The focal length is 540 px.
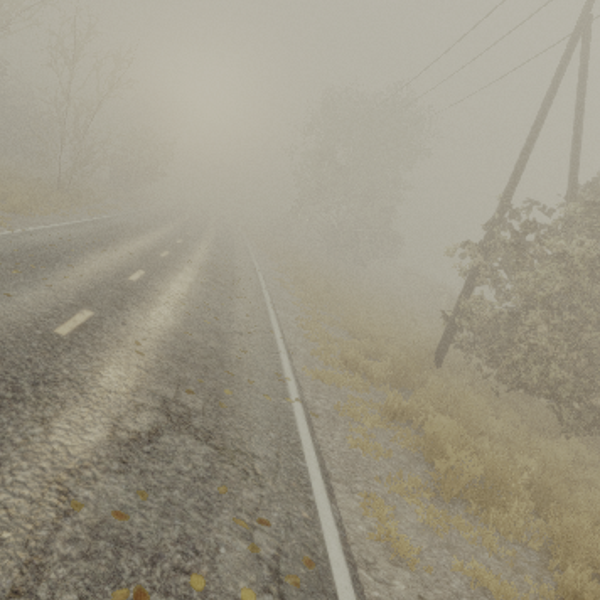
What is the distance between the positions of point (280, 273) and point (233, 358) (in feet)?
56.0

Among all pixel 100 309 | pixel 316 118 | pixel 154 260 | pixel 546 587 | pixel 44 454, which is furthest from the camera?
pixel 316 118

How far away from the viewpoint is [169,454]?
5545mm

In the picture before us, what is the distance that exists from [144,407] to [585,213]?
41.1 ft

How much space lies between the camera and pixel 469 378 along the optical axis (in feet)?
51.7

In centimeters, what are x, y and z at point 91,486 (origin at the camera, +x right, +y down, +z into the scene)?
(-173, 150, 450)

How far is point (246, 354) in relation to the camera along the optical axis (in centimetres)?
1009

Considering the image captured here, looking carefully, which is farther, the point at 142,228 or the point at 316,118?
the point at 316,118

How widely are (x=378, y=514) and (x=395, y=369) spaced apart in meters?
6.13

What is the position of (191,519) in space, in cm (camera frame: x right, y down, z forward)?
(-94, 178, 473)

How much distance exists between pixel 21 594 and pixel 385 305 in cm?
2179

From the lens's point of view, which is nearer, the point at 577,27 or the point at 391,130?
the point at 577,27

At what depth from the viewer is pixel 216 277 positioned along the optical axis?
1706cm

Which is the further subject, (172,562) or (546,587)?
(546,587)

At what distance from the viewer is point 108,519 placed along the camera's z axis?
4.23m

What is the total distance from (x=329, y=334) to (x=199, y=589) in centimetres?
1179

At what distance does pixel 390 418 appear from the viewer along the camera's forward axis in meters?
10.2

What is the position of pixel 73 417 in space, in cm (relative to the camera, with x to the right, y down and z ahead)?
(-230, 116, 538)

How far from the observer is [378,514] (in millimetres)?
6532

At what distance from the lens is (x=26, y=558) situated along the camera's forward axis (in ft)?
11.6

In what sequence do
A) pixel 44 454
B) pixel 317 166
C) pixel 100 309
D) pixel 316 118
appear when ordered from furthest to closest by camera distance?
pixel 316 118 > pixel 317 166 > pixel 100 309 > pixel 44 454

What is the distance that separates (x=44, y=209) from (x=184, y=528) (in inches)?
714

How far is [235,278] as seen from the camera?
18.3m
